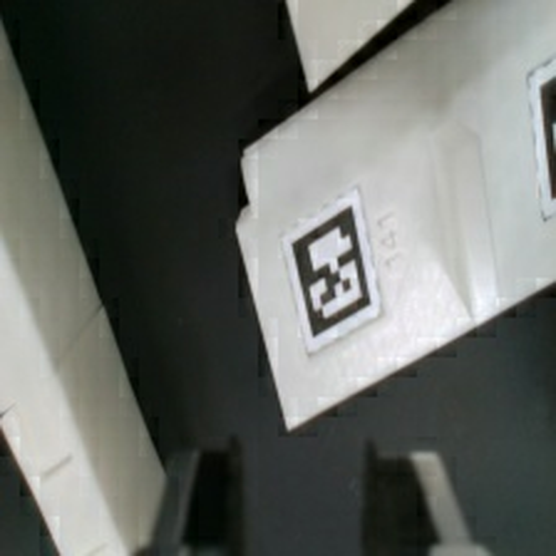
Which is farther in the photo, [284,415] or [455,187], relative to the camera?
[284,415]

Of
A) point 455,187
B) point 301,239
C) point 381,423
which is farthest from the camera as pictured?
point 381,423

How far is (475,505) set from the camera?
15.1cm

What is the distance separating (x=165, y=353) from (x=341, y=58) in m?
0.088

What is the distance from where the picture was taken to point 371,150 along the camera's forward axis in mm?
115

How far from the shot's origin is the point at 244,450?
0.496 ft

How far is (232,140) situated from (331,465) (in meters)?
0.078

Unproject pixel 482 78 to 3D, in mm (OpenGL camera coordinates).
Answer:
(55, 30, -109)

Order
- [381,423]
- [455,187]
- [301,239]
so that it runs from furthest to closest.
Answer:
1. [381,423]
2. [301,239]
3. [455,187]

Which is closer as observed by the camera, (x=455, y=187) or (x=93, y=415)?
(x=455, y=187)

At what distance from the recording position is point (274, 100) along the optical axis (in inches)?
4.95

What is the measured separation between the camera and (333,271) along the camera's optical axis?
12.3 cm

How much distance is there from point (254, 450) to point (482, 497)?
3.45 inches

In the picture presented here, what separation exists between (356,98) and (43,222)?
0.319ft

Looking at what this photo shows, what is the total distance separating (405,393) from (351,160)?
0.187ft

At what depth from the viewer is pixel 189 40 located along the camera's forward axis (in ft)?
0.405

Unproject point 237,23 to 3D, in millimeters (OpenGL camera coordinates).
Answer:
(-14, 44, -122)

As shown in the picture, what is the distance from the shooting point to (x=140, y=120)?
12.9 centimetres

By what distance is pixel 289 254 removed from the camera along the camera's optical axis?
0.123 m

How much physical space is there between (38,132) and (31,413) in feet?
0.164

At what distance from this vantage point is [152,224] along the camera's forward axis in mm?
136

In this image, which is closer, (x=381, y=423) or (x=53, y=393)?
(x=53, y=393)

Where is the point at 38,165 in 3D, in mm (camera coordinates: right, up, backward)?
(-77, 19, -124)
